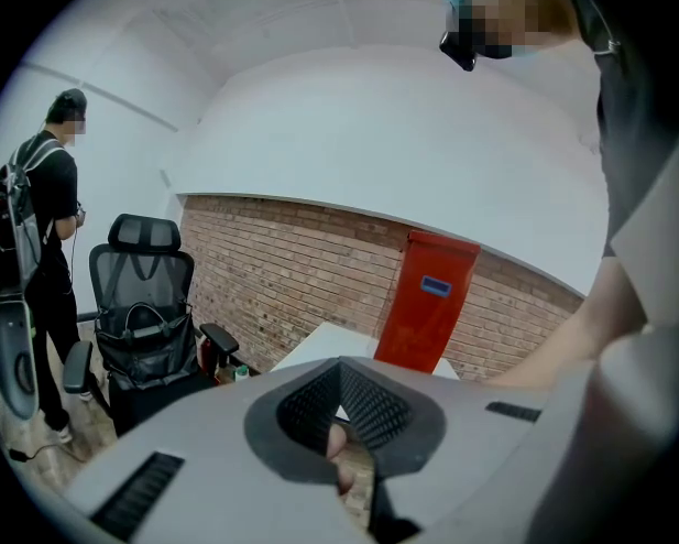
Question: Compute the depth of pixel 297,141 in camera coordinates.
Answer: 921 millimetres, roughly.

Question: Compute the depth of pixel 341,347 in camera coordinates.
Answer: 767 millimetres, roughly.

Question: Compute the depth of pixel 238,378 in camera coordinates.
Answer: 931 millimetres, roughly.

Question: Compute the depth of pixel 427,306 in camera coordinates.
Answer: 399 millimetres, roughly.

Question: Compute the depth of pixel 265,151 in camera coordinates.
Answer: 986 millimetres, roughly.

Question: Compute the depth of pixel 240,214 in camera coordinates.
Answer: 1213 millimetres, roughly.

